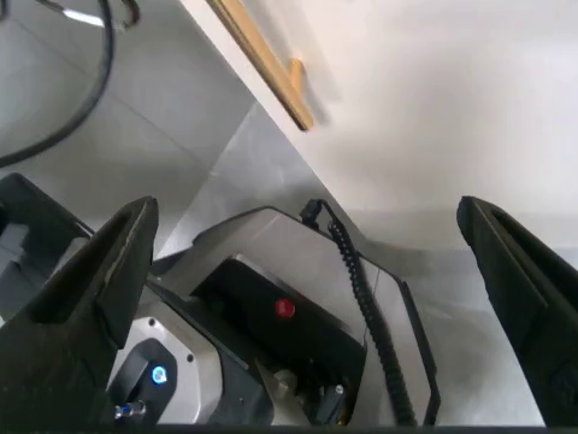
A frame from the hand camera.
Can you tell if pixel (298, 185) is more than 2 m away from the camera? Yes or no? No.
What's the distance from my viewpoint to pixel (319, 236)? 0.791 m.
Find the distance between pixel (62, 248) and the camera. 0.627 m.
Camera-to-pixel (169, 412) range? 0.431 m.
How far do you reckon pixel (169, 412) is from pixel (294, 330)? 0.273 m.
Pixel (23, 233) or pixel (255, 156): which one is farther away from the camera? Pixel (255, 156).
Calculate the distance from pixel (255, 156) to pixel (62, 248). 0.511 m.
